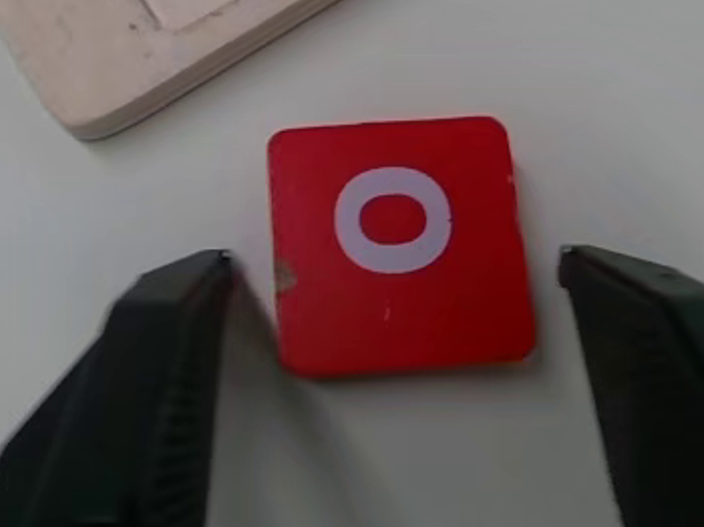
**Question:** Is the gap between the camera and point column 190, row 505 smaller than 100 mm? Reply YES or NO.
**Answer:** YES

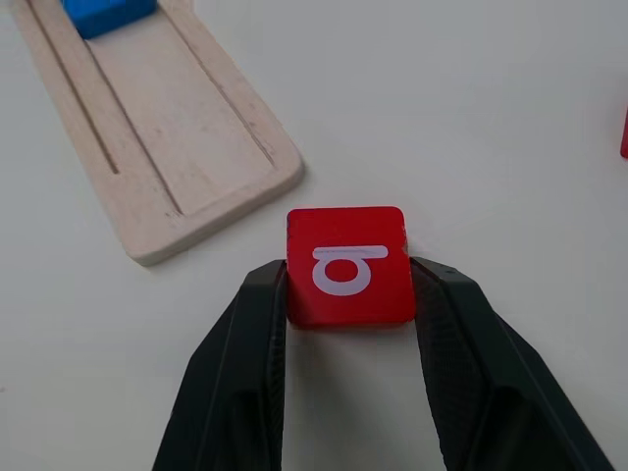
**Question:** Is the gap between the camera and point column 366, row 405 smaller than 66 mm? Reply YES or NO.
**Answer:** NO

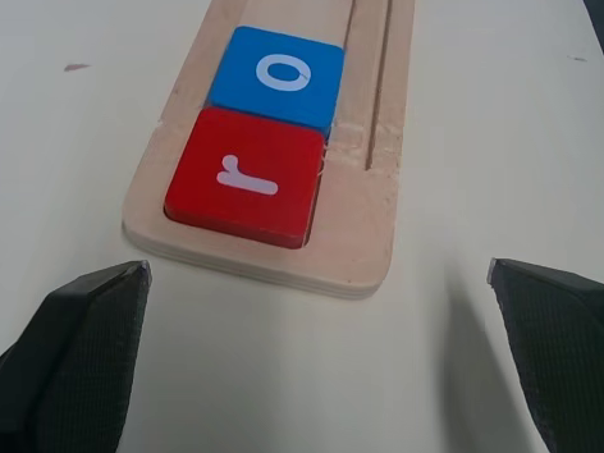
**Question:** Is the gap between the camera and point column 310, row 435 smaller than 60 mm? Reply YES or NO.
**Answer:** NO

